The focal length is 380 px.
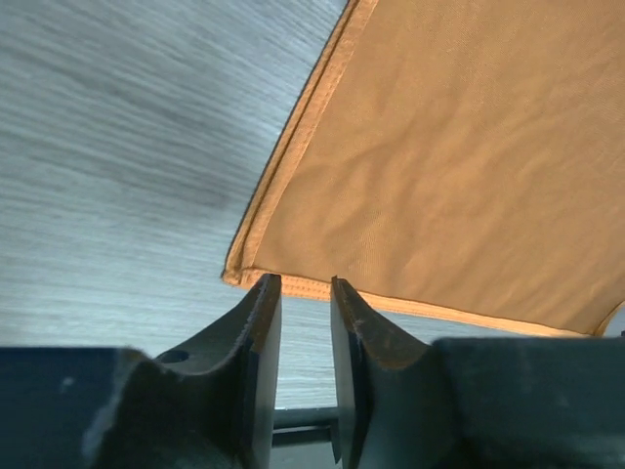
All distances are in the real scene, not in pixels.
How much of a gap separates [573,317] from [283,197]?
1.279ft

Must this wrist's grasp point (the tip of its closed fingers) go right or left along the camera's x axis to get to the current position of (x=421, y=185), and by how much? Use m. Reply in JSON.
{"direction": "right", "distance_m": 0.063}

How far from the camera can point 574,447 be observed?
0.03 metres

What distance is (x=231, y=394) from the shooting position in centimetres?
5.9

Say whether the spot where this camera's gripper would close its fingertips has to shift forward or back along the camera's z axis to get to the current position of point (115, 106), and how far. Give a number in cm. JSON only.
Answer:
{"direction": "back", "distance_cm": 1.9}

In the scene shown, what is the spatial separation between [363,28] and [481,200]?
0.451ft

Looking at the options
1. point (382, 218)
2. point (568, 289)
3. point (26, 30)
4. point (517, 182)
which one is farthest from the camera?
point (568, 289)

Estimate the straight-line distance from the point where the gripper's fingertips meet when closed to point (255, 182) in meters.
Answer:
0.05

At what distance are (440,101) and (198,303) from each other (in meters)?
0.15

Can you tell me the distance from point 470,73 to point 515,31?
0.03 meters

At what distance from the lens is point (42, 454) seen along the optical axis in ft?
0.09

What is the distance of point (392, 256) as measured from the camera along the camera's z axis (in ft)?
0.76

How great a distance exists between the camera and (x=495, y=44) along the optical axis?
0.18m

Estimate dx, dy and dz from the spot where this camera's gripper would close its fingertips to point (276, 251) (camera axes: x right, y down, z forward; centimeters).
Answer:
(-1.5, -1.1, 4.3)

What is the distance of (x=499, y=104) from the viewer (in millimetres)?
205

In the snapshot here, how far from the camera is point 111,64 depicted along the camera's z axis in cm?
12.3

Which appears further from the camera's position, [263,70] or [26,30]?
[263,70]

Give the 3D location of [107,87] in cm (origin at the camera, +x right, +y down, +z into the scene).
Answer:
(-6.8, -4.9, 12.6)

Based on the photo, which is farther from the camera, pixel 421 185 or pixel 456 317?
pixel 456 317

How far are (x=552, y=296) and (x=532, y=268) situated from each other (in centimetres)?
7.1

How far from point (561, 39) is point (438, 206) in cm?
10.7

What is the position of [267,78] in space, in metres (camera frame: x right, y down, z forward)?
(-0.018, -0.061, 0.147)

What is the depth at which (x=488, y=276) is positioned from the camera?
11.44 inches

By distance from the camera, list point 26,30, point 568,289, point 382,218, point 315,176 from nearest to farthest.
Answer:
point 26,30
point 315,176
point 382,218
point 568,289

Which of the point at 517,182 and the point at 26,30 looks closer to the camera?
the point at 26,30

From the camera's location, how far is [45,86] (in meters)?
0.12

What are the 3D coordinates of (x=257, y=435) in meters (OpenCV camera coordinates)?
(-0.013, 0.044, 0.085)
